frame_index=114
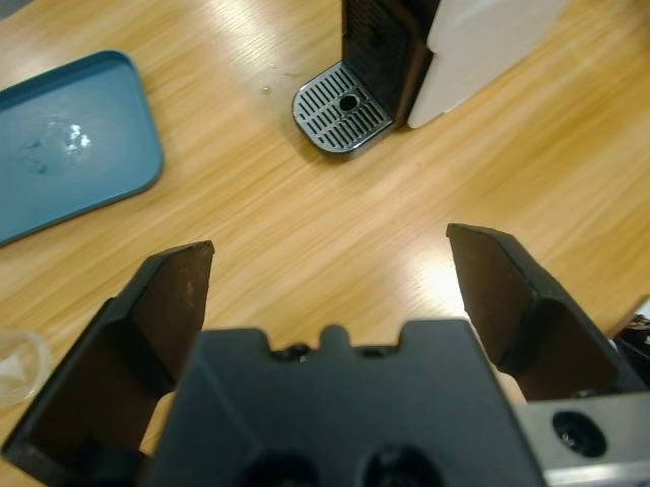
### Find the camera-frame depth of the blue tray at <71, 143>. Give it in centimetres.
30.5 centimetres

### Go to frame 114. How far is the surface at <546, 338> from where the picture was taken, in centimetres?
7.7 centimetres

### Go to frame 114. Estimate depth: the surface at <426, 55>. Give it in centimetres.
21.7 centimetres

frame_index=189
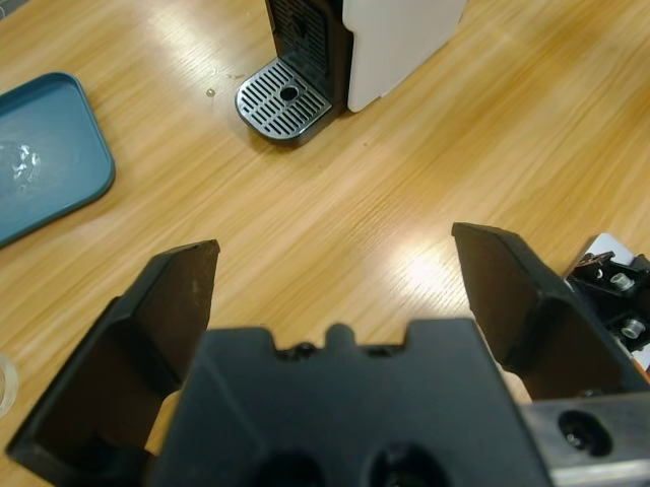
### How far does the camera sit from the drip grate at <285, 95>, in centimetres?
30.8 centimetres

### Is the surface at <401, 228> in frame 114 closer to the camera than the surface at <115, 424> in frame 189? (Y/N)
N

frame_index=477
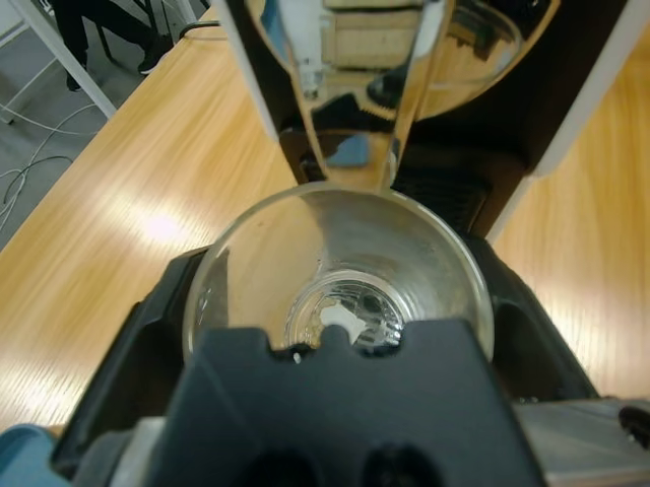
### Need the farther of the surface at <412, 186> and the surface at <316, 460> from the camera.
The surface at <412, 186>

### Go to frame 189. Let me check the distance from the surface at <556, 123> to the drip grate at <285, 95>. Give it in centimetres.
30.8 centimetres

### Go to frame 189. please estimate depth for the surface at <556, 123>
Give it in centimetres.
34.4 centimetres

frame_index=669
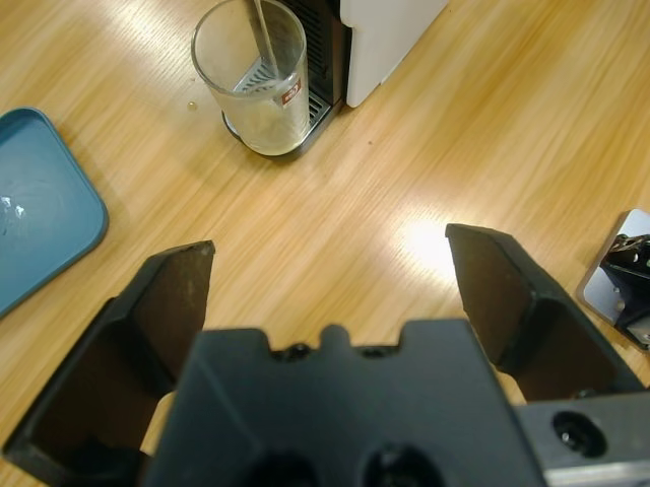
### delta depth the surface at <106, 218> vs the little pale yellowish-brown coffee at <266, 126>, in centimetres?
5.6 centimetres

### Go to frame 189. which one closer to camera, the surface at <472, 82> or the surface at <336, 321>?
The surface at <336, 321>

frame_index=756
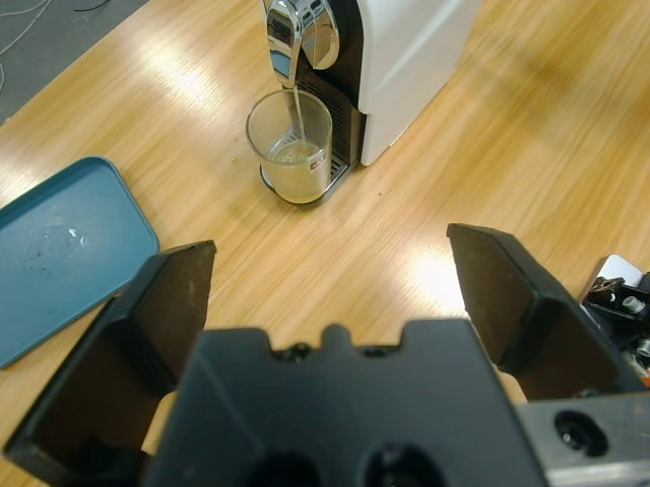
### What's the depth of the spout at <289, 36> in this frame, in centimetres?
19.3 centimetres

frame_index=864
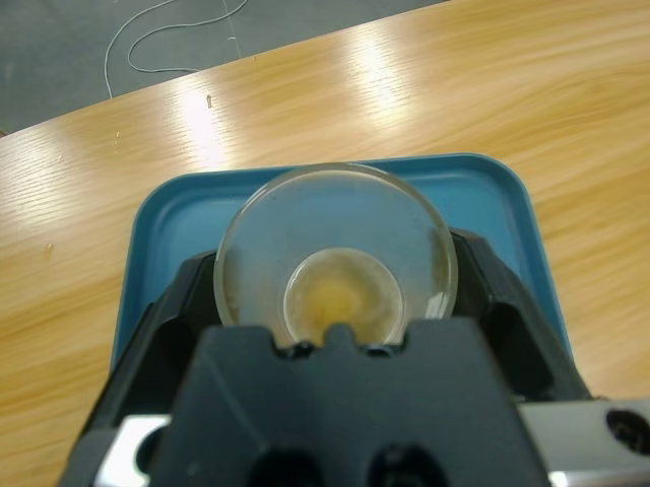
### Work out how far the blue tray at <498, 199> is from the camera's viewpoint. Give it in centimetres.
18.8 centimetres

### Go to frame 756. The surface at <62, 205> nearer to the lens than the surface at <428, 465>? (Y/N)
N

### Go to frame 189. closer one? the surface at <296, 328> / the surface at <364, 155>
The surface at <296, 328>

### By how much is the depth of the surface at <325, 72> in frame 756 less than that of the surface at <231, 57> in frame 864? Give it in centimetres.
105.5 centimetres

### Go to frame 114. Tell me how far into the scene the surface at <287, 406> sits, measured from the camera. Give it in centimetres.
4.6 centimetres

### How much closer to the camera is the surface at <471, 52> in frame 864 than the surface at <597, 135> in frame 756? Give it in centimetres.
14.3 centimetres

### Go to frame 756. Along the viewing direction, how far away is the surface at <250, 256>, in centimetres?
33.9 centimetres

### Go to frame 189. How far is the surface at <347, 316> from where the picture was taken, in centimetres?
28.5 centimetres

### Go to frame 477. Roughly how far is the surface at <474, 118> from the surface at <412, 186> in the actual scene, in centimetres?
3.1 centimetres

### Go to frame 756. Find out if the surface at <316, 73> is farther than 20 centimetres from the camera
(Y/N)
Y

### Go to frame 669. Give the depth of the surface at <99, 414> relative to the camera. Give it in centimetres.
6.7 centimetres

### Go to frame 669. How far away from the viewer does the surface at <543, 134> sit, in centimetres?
30.1 centimetres

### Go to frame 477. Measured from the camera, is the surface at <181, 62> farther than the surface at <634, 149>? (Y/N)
Y

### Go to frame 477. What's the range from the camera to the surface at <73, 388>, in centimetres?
21.1 centimetres

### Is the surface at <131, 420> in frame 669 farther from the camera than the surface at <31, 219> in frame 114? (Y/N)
N

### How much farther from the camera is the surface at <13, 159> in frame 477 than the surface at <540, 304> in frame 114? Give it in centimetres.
162.8 centimetres

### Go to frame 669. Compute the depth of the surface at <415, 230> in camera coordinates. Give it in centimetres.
28.8 centimetres

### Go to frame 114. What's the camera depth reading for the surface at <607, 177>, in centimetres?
30.9 centimetres

